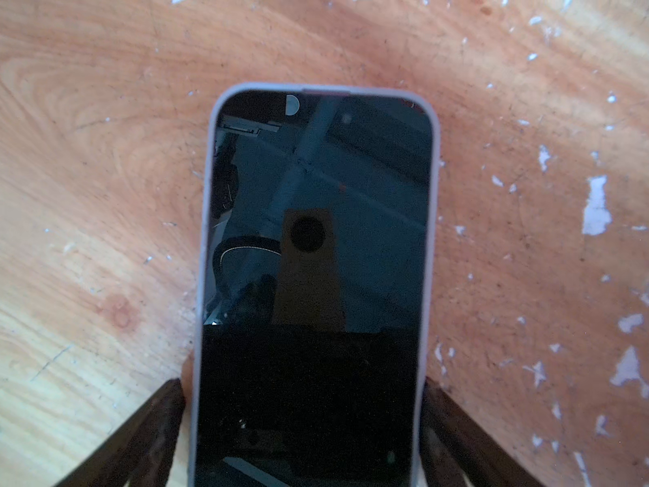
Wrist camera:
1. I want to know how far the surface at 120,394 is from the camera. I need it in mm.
about 96 millimetres
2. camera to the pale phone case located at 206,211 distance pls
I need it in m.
about 0.086 metres
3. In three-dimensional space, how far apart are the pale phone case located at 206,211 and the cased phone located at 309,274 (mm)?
about 39 millimetres
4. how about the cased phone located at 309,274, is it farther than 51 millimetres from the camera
yes
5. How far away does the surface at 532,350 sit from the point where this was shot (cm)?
about 10.6 centimetres
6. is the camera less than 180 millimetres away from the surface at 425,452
yes
